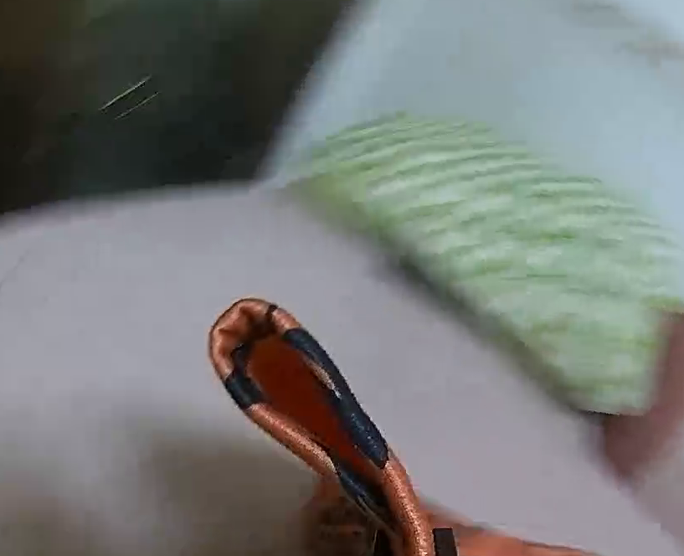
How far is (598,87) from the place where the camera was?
865mm

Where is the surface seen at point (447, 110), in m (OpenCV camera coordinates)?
(0.203, -0.348, 1.010)

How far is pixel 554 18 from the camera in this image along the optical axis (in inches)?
35.57

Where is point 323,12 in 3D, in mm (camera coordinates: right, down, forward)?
(-53, -575, 1009)

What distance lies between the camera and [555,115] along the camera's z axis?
0.905 m

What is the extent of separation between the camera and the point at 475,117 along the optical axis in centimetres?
98.2

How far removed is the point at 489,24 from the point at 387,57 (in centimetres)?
23.2

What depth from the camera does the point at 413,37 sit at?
104.8cm

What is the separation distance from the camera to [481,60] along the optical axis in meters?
0.976

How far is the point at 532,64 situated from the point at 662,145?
11.67 inches

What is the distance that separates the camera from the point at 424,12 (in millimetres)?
1035

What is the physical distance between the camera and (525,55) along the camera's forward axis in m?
0.933

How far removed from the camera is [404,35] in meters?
1.057

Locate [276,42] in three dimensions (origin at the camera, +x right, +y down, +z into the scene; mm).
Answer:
(-142, -491, 989)
